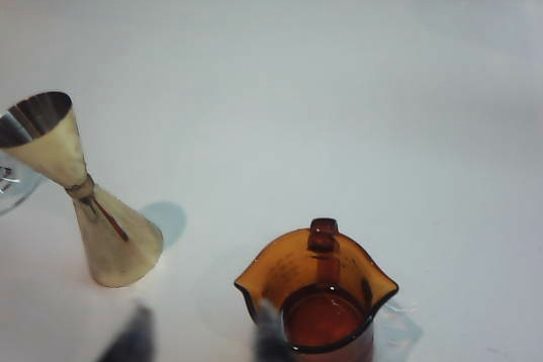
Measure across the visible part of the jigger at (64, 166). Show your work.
Real span ≈ 13.0 cm
Opposite edges: (17, 103), (145, 272)
Span in the image = √((145 − 17)² + (272 − 103)²) = 212 px
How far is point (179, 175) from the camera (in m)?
0.36
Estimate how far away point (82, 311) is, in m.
0.29
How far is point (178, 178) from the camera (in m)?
0.36
